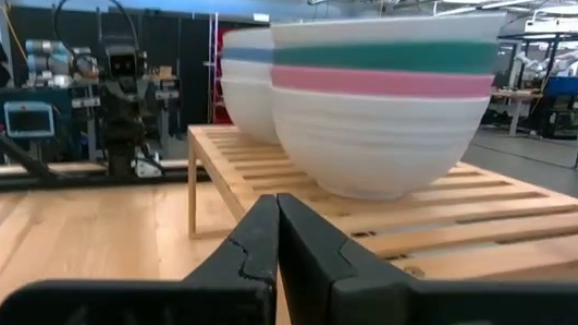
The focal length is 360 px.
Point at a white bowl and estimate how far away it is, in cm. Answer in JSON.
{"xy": [373, 144], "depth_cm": 19.6}
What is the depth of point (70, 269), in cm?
44.0
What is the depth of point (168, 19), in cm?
460.8
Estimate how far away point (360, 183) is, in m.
0.224
